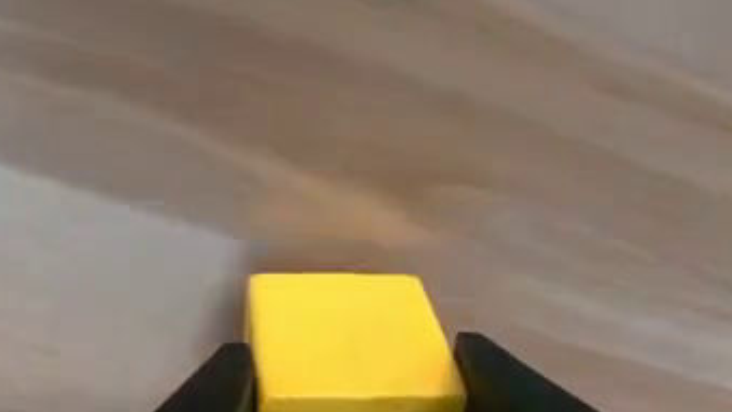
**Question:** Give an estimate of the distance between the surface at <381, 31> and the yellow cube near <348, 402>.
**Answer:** About 5.6 cm

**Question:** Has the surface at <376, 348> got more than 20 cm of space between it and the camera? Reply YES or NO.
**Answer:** NO

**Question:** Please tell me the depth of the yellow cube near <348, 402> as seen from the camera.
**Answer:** About 8.9 cm

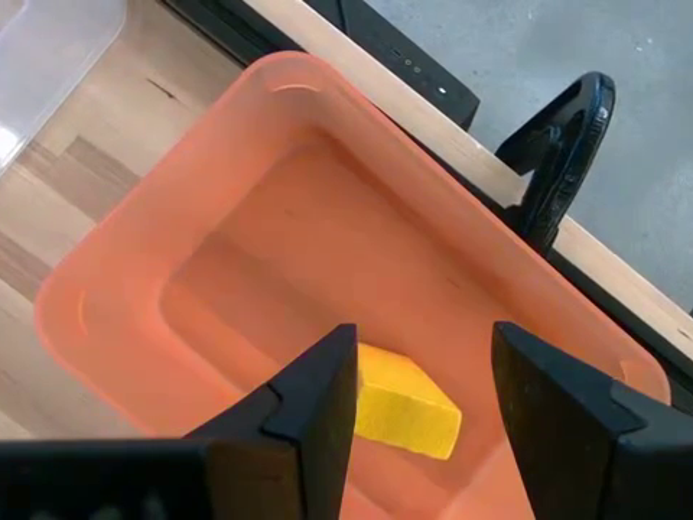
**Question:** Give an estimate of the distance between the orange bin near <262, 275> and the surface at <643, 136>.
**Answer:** About 122.4 cm

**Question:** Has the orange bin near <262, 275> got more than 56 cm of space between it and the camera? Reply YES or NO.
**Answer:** NO

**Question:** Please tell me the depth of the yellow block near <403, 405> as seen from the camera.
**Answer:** About 12.9 cm

